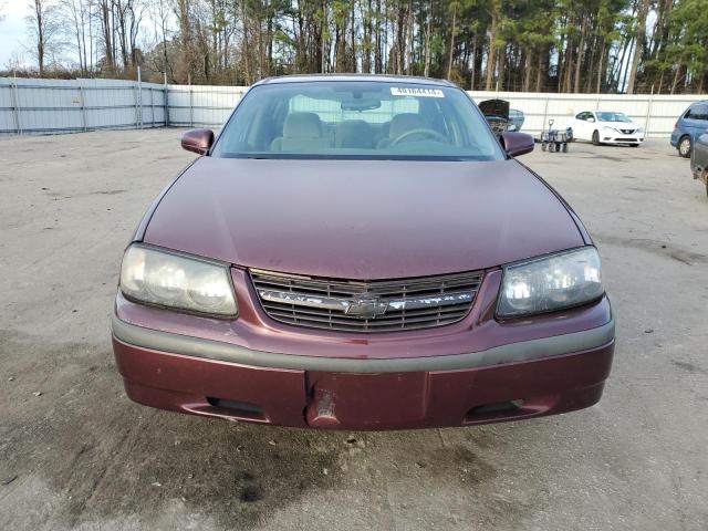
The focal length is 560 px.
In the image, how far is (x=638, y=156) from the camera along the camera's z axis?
17797 mm

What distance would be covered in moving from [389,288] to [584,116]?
79.6ft

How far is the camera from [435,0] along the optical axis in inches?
1934

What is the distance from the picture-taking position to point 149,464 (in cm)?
211

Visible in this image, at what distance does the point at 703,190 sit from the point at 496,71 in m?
47.1

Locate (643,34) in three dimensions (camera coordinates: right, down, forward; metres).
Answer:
(21.95, -17.50, 42.41)

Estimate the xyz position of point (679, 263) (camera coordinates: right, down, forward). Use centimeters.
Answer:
(295, -2, 506)

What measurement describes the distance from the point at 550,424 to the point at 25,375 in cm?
252

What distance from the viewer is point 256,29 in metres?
44.4

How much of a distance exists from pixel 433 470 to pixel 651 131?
32627 millimetres

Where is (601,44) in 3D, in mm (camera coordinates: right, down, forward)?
(22240, -19852, 50281)

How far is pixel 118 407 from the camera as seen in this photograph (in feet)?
8.21

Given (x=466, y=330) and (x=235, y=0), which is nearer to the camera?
(x=466, y=330)

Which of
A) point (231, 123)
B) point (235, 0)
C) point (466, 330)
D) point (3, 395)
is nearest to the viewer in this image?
point (466, 330)

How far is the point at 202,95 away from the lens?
29062mm

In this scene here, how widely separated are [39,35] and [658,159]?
4565 centimetres

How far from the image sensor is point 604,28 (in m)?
46.0

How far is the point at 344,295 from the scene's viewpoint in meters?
1.71

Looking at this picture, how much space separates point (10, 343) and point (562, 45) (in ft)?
164

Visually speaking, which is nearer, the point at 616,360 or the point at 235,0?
the point at 616,360

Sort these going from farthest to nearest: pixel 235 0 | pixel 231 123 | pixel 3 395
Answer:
pixel 235 0, pixel 231 123, pixel 3 395

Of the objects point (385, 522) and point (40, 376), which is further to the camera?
point (40, 376)

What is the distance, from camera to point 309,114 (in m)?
3.09
